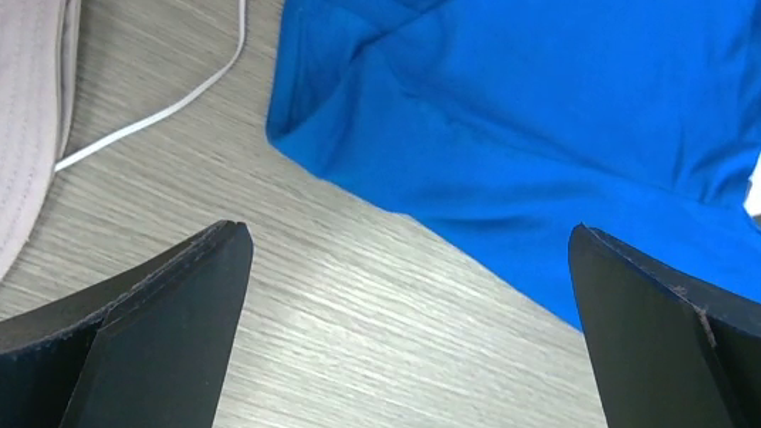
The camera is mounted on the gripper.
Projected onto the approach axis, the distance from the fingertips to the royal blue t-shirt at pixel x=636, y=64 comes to 5.4 in.
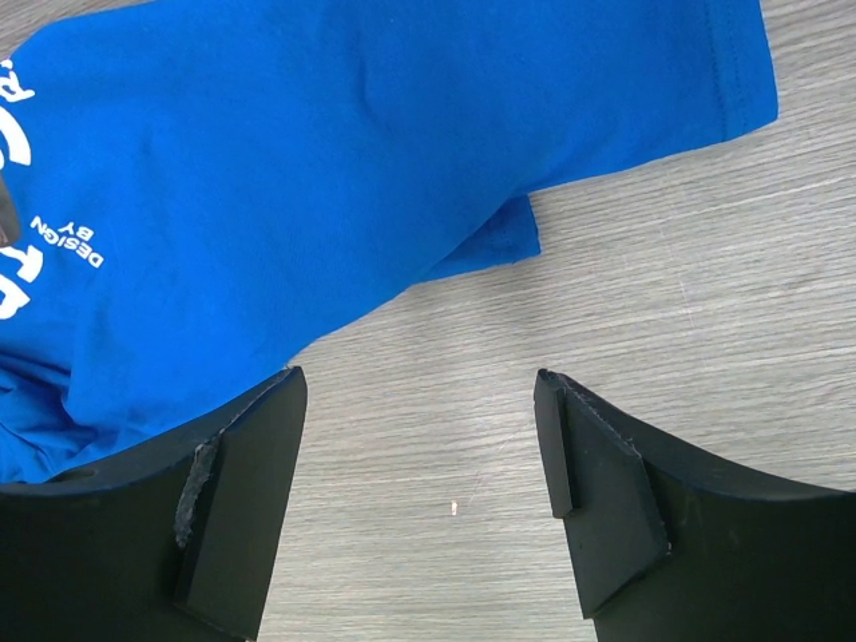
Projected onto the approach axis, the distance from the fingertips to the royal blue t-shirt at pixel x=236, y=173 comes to 4.1 in.
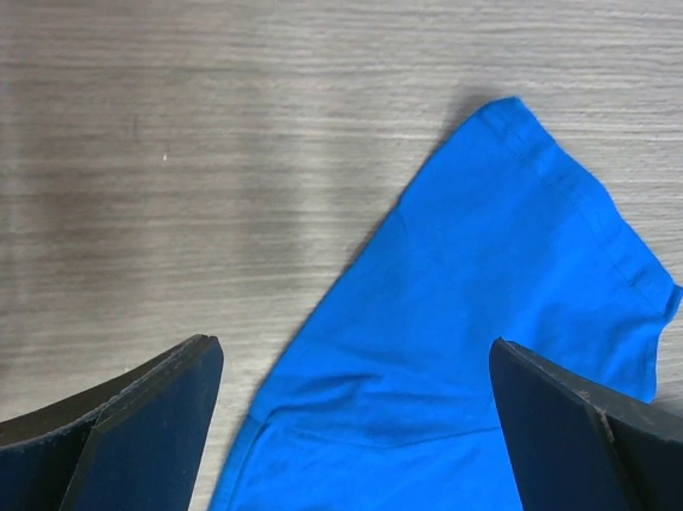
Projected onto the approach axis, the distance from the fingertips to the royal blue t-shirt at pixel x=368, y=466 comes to 0.2 in.
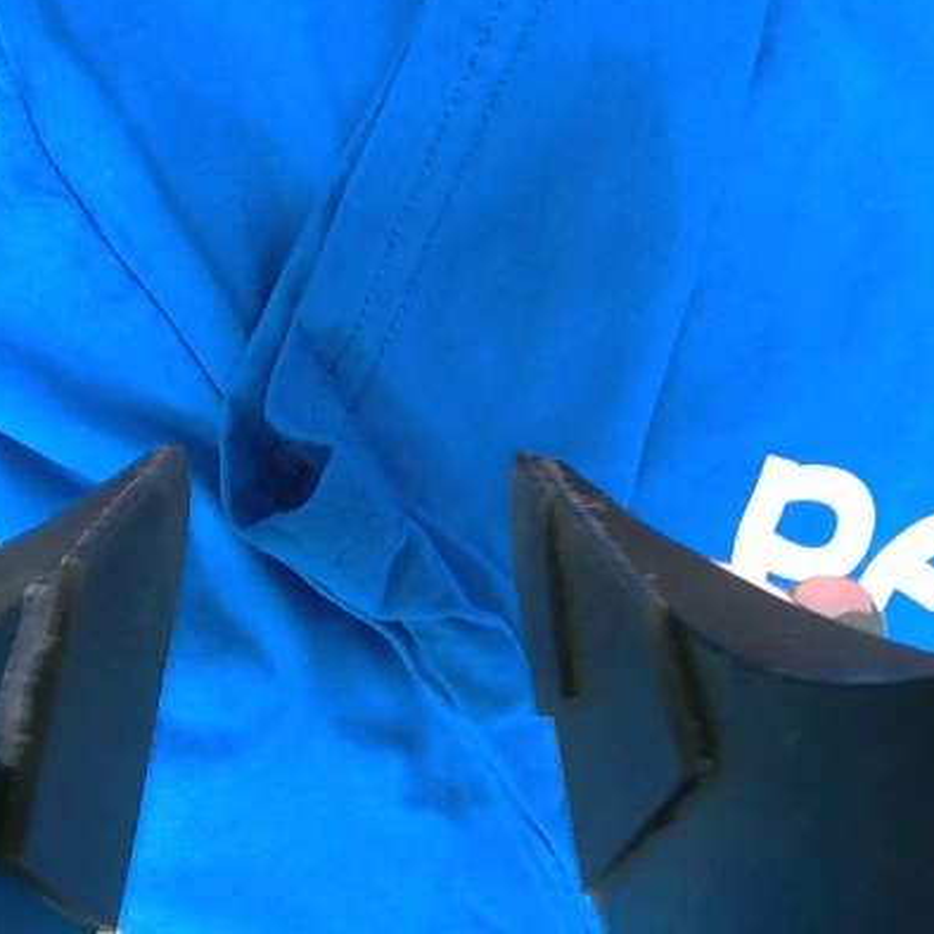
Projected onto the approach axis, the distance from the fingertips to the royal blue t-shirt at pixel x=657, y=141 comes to 2.3 in.
